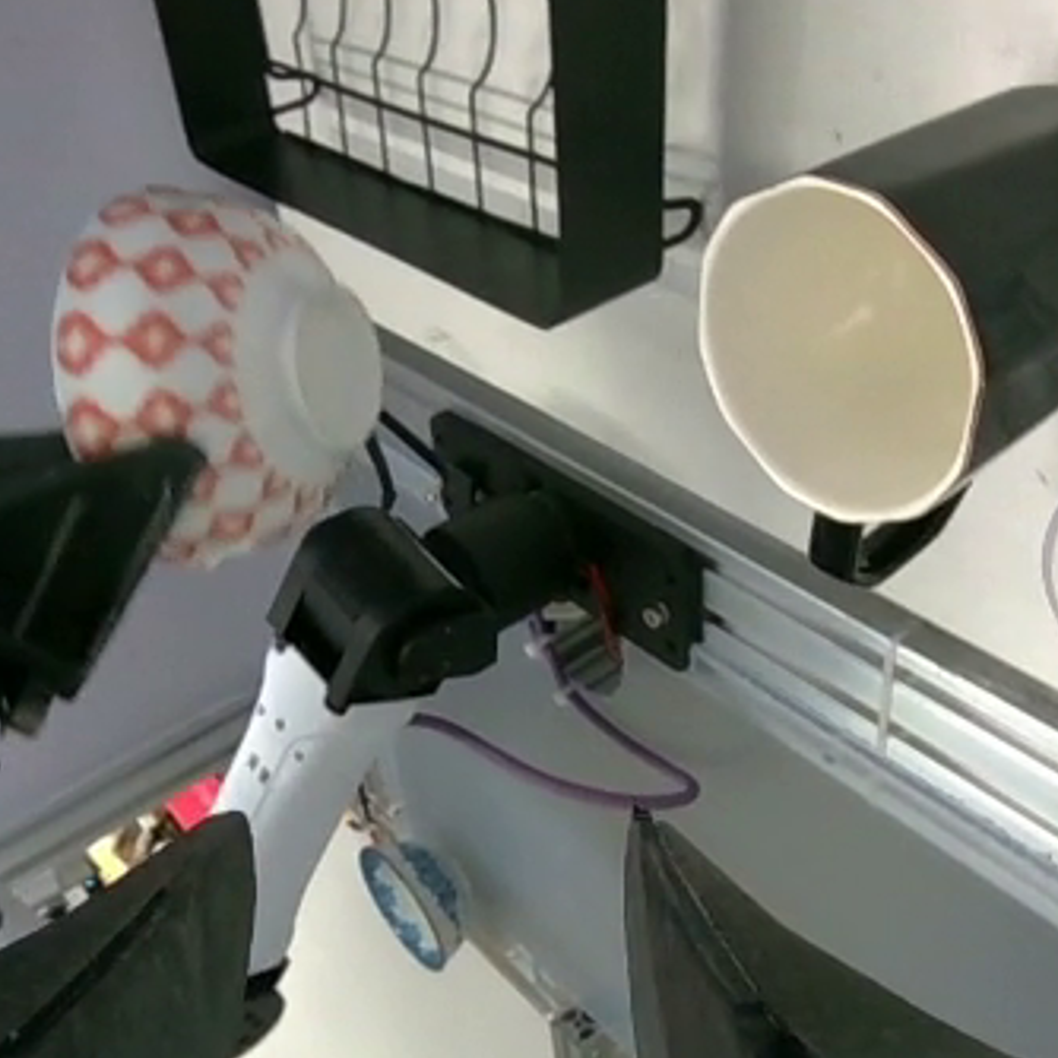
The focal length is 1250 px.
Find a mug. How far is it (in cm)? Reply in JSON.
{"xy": [907, 302], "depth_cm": 32.5}
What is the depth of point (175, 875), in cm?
11.9
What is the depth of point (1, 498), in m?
0.343
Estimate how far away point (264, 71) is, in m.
0.606
